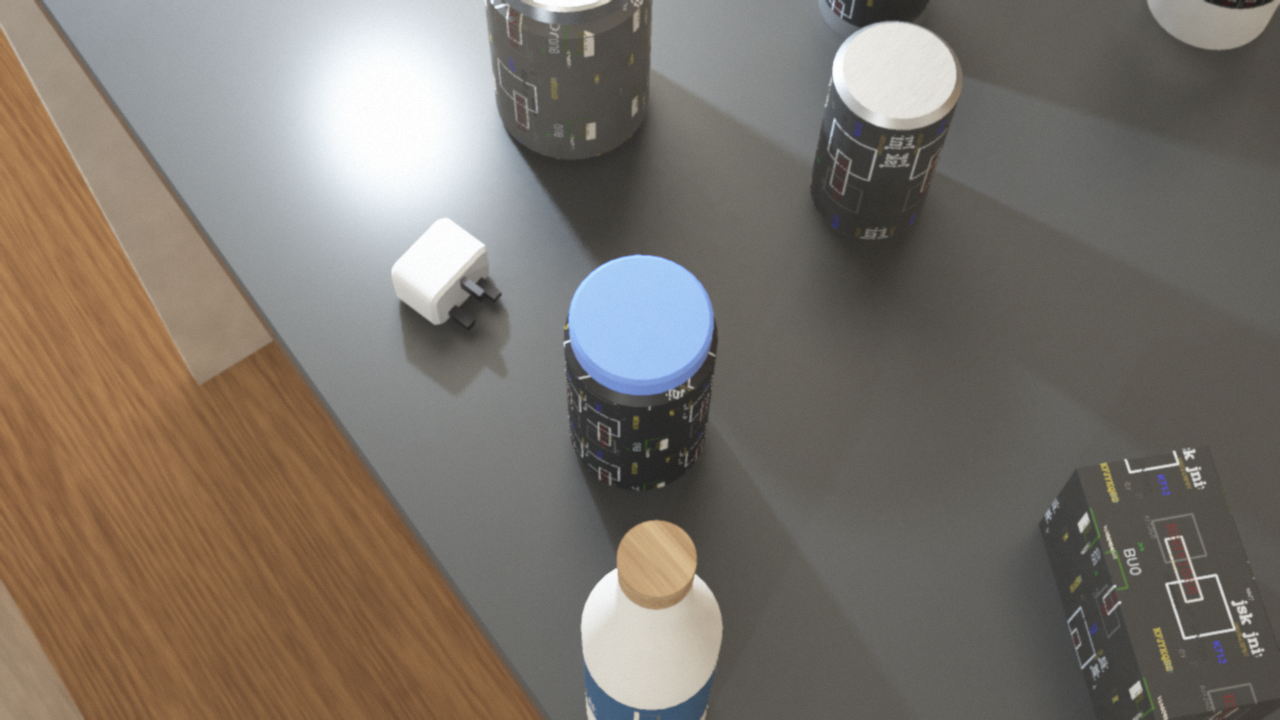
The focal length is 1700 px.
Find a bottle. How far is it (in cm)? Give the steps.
Pixel: (651, 631)
Opposite edges: (582, 620), (721, 620)
Apparent size = 721 − 582 = 139 px
Actual size ≈ 5.8 cm
Depth = focal length × actual size ÷ apparent size = 1700 × 5.8 ÷ 139 = 70.9 cm
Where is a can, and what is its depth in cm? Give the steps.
Pixel: (883, 128)
Opposite edges: (823, 115), (943, 145)
Apparent size = √((943 − 823)² + (145 − 115)²) = 124 px
Actual size ≈ 6.4 cm
Depth = focal length × actual size ÷ apparent size = 1700 × 6.4 ÷ 124 = 87.7 cm
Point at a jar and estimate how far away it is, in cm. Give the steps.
Pixel: (639, 371)
Opposite edges: (566, 373), (713, 373)
Apparent size = 713 − 566 = 147 px
Actual size ≈ 6.9 cm
Depth = focal length × actual size ÷ apparent size = 1700 × 6.9 ÷ 147 = 79.8 cm
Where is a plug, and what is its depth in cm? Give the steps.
Pixel: (444, 274)
Opposite edges: (419, 311), (482, 244)
Apparent size = √((482 − 419)² + (311 − 244)²) = 92 px
Actual size ≈ 4.9 cm
Depth = focal length × actual size ÷ apparent size = 1700 × 4.9 ÷ 92 = 90.5 cm
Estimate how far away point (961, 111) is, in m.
0.998
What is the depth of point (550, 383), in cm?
92.1
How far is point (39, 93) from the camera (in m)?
1.382
